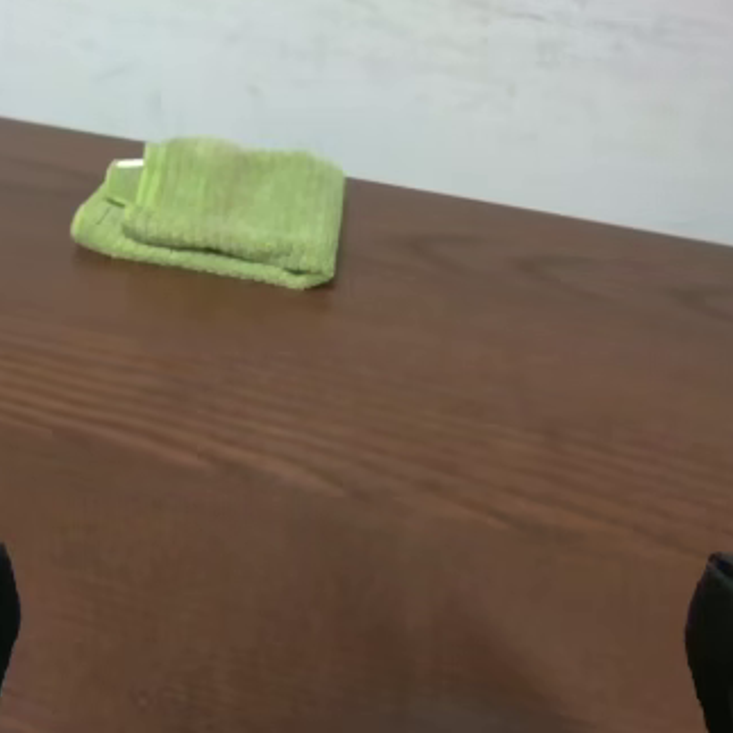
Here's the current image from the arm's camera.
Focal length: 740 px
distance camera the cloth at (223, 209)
Estimated at 48.0 centimeters.

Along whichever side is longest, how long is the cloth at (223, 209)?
Around 16.0 centimeters long.

